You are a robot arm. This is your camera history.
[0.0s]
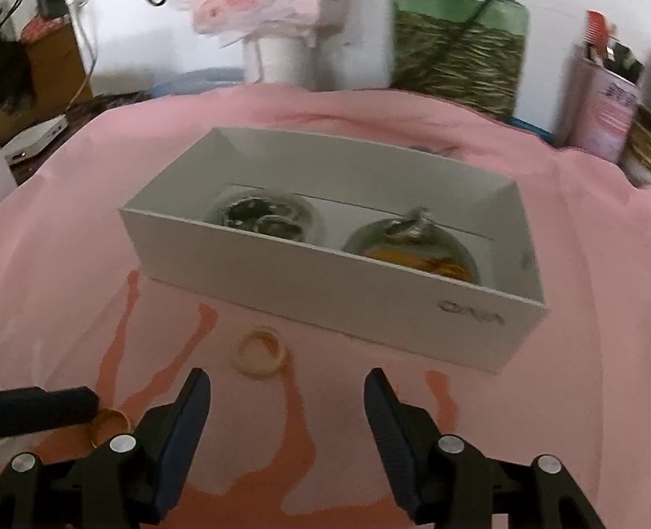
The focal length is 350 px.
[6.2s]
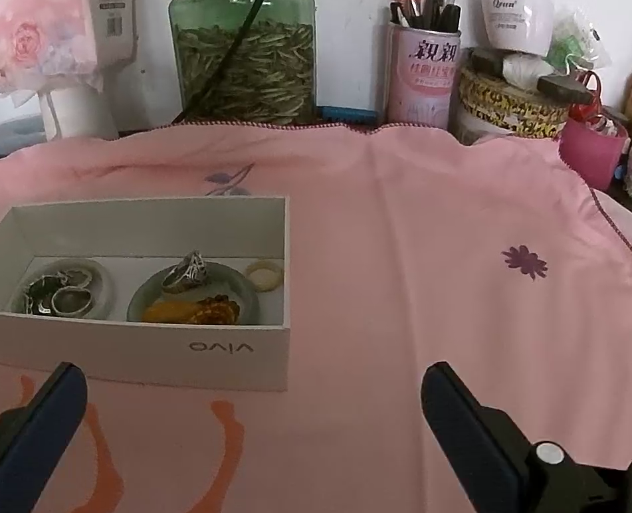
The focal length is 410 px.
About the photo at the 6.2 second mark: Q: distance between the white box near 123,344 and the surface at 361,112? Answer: 0.324 m
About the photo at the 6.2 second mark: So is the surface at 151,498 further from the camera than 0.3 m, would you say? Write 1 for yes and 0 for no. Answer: 0
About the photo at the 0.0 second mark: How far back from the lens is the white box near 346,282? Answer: 0.128 m
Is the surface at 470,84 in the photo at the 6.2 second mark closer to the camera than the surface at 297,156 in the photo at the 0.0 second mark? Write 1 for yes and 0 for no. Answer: 0
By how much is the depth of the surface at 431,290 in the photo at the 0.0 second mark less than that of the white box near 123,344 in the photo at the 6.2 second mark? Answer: 0.040 m
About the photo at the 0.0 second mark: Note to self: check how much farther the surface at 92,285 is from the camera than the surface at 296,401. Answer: 0.039 m
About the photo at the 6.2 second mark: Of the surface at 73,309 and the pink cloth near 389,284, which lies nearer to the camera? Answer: the surface at 73,309
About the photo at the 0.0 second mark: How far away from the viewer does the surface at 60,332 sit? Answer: 0.144 m
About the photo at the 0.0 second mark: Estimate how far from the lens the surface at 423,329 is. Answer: 0.132 m
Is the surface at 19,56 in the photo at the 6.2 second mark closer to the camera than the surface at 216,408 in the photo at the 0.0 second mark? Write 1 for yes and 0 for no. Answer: 0
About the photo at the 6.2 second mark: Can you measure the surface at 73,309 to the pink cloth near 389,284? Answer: 0.181 m
